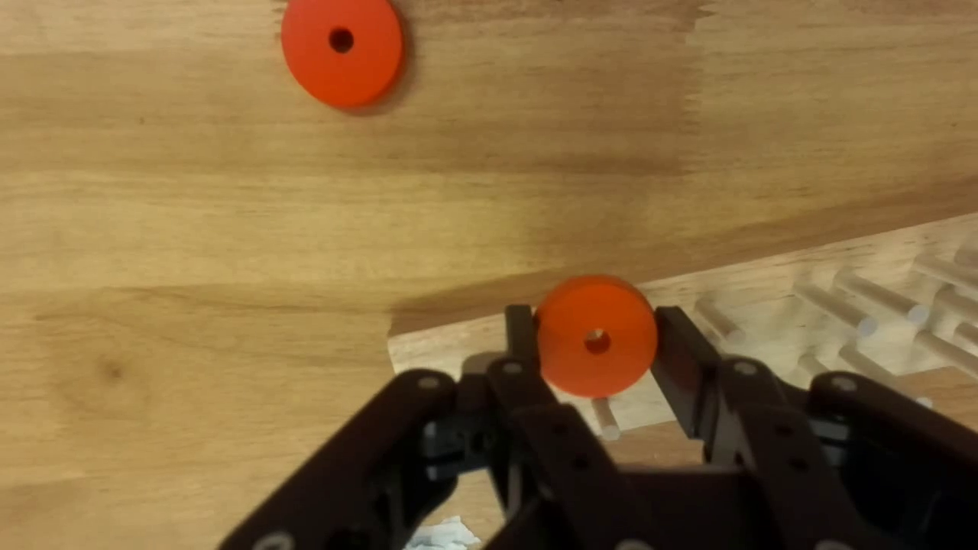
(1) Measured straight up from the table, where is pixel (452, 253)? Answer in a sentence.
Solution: Its height is 0.000 m.
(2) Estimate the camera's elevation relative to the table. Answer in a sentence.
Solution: It's 0.187 m up.
